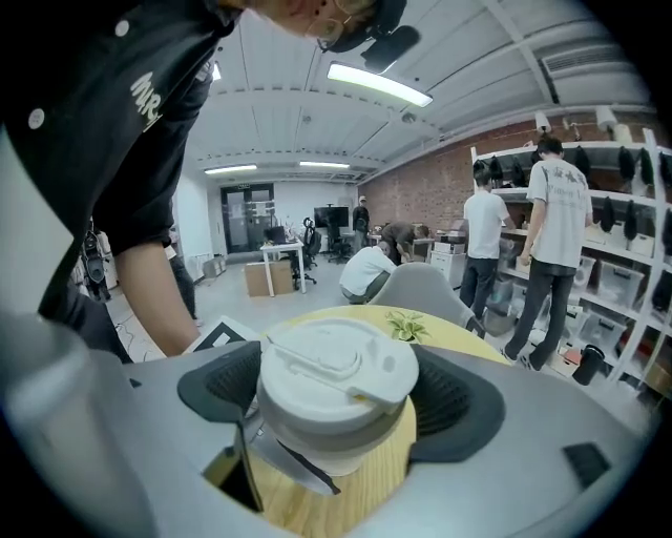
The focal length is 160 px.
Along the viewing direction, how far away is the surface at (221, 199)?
Its depth is about 426.5 centimeters.

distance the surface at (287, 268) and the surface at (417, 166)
The distance is about 328.2 centimeters.

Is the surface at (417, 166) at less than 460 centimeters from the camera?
yes

